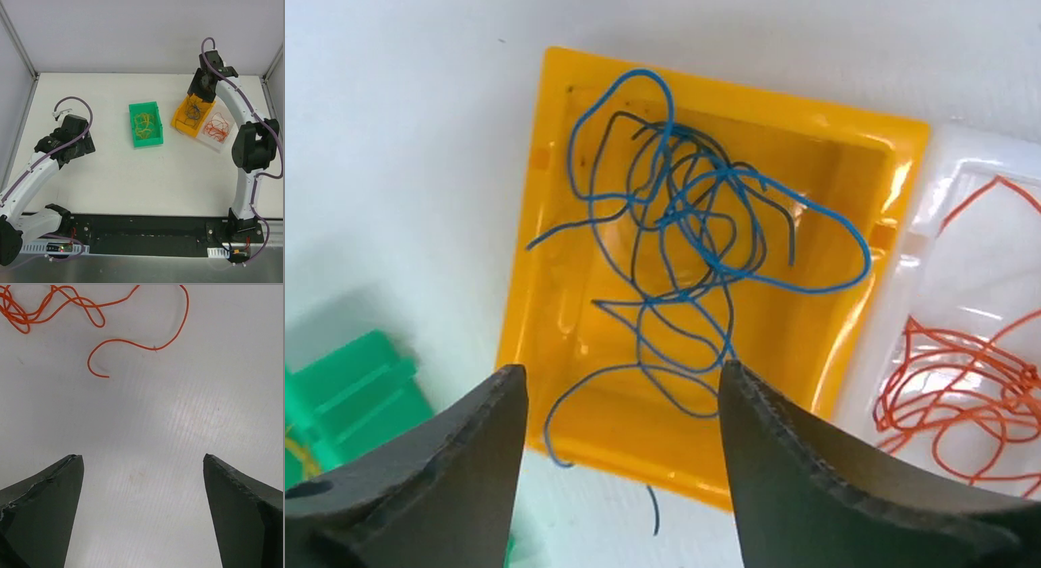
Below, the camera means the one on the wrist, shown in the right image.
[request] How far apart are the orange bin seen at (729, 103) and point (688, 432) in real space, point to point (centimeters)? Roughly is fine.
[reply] Around 16 cm.
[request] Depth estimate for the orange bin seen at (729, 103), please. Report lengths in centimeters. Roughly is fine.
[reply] Around 18 cm.
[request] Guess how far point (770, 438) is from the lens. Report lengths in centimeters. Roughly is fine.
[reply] Around 10 cm.
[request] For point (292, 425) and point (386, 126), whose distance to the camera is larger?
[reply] Point (386, 126).
